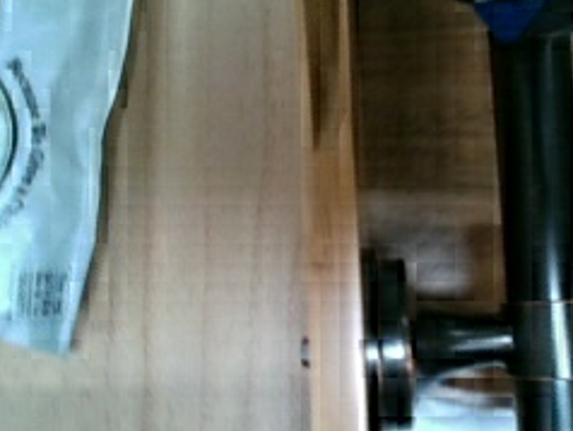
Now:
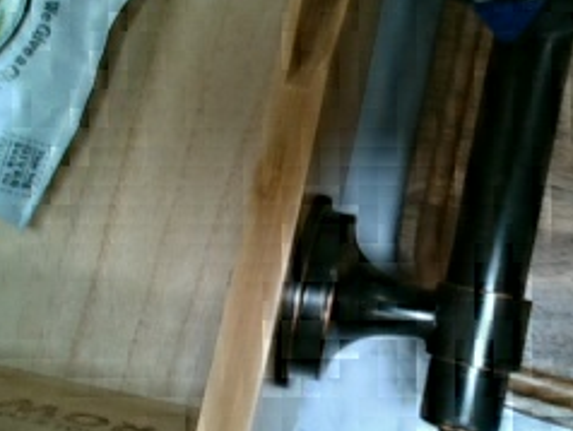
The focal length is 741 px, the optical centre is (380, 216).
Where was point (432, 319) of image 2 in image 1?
moved
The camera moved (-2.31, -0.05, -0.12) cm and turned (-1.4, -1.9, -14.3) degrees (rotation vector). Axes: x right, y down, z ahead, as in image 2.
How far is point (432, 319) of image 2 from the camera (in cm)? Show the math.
Match in image 1: it moved, so can't triangulate
Depth ≈ 19.2 cm
